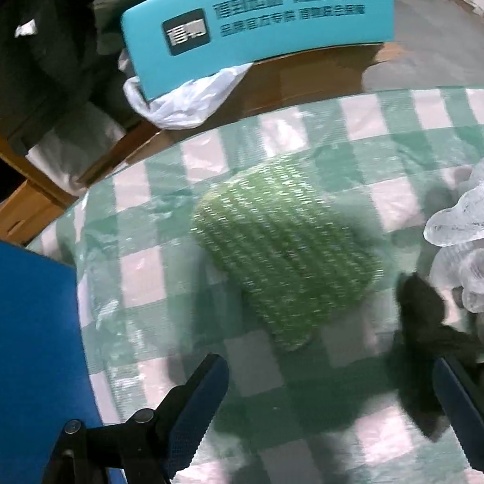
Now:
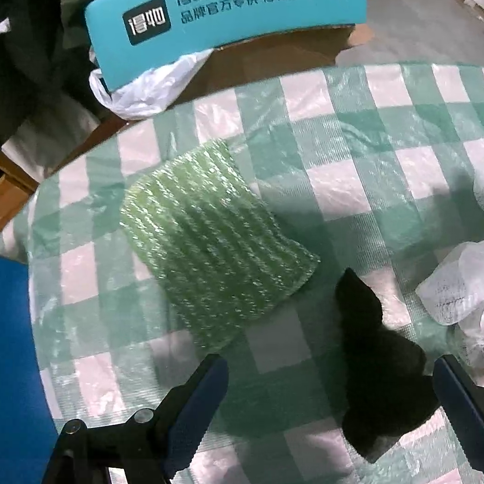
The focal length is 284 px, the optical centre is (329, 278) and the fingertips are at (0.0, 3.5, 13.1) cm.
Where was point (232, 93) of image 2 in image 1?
[295, 110]
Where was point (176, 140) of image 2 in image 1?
[244, 151]
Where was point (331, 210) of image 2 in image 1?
[392, 222]
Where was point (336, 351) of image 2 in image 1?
[402, 347]
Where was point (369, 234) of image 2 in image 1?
[426, 244]
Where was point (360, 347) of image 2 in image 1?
[423, 343]
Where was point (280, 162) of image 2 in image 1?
[344, 177]
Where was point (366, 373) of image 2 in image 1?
[428, 364]
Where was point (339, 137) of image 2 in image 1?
[395, 156]
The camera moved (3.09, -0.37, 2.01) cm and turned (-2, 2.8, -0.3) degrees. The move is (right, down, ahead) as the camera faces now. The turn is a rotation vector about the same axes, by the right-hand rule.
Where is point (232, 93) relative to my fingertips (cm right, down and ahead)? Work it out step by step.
Same point in image 1: (295, 110)
Lens distortion: too large to triangulate
Estimated depth ≈ 14.4 cm
Right of the camera ≈ -6.1 cm
Down from the camera ≈ -11.7 cm
Offset = (right, down, depth) - fingertips = (-6.1, -11.7, 14.4) - (0.0, 3.5, 13.1) = (-6.1, -15.2, 1.3) cm
If I closed now, would that point be between the fingertips? no
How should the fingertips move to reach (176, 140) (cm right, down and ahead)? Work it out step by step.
Same point in image 1: (244, 151)
Lens distortion: too large to triangulate
Estimated depth ≈ 14.0 cm
Right of the camera ≈ -9.4 cm
Down from the camera ≈ -8.4 cm
Offset = (right, down, depth) - fingertips = (-9.4, -8.4, 14.0) - (0.0, 3.5, 13.1) = (-9.4, -11.9, 0.9) cm
If I closed now, would that point be between the fingertips? no
